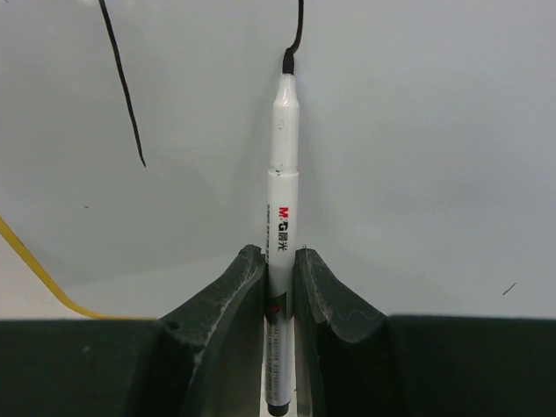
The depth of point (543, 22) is 99 millimetres.
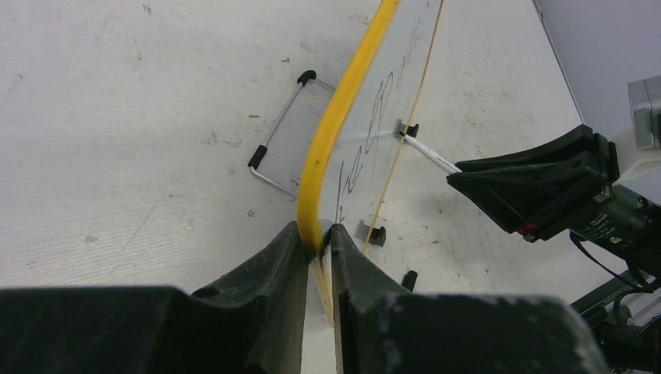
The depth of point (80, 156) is 292 millimetres.
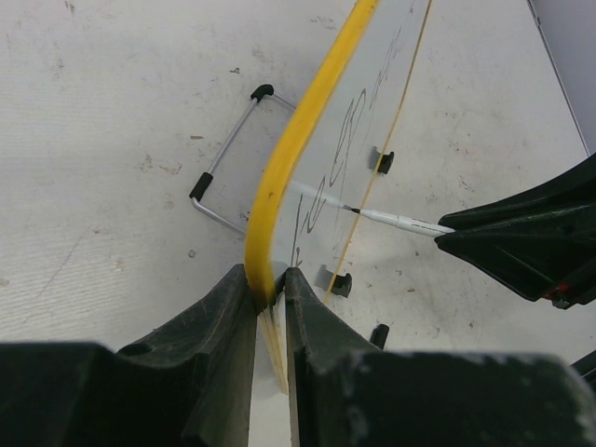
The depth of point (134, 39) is 368 millimetres.
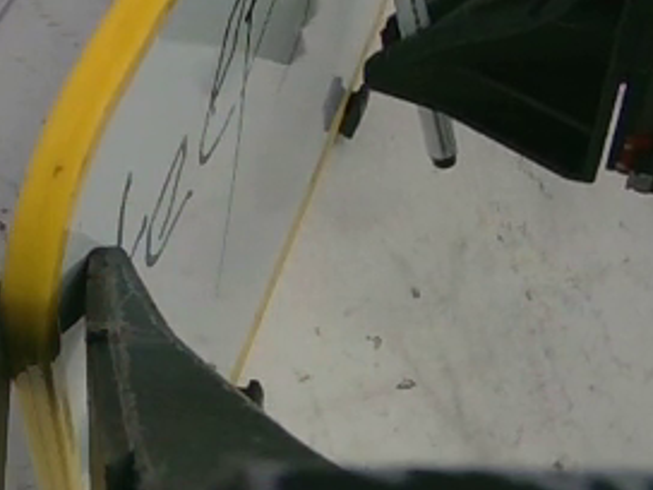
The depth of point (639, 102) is 316 millimetres.
